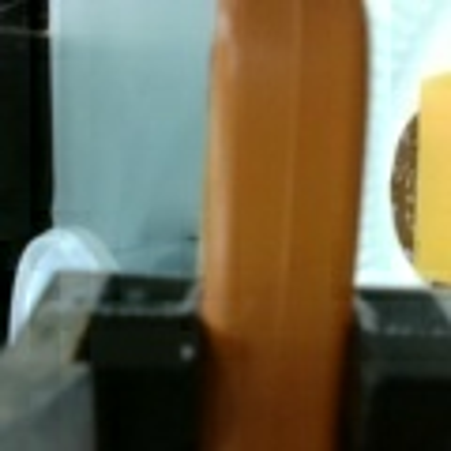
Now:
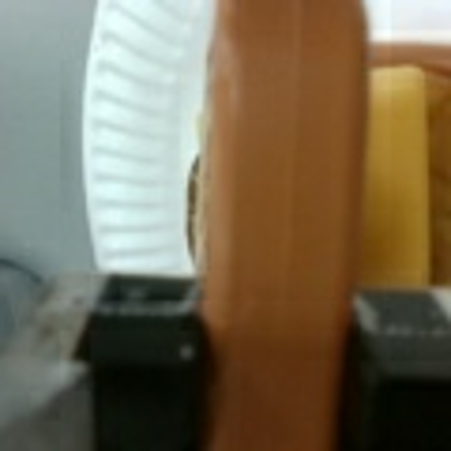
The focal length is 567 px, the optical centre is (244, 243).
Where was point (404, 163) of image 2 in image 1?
out of view
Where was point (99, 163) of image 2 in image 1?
hidden
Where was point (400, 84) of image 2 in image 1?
out of view
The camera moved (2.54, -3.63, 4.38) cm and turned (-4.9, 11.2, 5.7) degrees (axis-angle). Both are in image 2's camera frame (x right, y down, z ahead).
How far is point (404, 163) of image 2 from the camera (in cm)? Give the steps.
Same point in image 1: out of view, so can't triangulate
Depth ≈ 9.9 cm
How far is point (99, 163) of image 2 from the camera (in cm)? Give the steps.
Same point in image 1: hidden, so can't triangulate
Depth ≈ 18.9 cm
